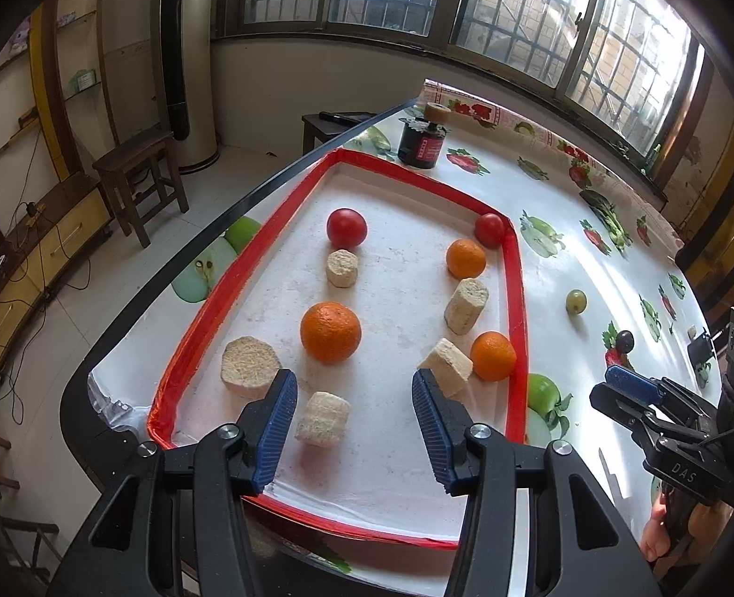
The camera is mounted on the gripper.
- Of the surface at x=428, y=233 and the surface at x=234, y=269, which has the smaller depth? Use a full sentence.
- Between the surface at x=428, y=233 and the surface at x=234, y=269, the one that comes first in depth is the surface at x=234, y=269.
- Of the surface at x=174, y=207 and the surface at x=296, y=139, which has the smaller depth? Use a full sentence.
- Between the surface at x=174, y=207 and the surface at x=296, y=139, the one that comes first in depth is the surface at x=174, y=207.
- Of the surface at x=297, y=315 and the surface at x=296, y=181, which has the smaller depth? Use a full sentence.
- Between the surface at x=297, y=315 and the surface at x=296, y=181, the one that comes first in depth is the surface at x=297, y=315.
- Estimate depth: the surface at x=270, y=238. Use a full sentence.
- Looking through the camera, the surface at x=270, y=238 is about 203 millimetres away.
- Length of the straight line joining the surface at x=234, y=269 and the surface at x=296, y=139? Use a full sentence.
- A straight line from the surface at x=234, y=269 to the surface at x=296, y=139 would be 1744 millimetres long.
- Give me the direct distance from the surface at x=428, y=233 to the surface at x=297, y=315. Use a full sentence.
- The vector from the surface at x=428, y=233 to the surface at x=297, y=315 has a length of 152 millimetres.
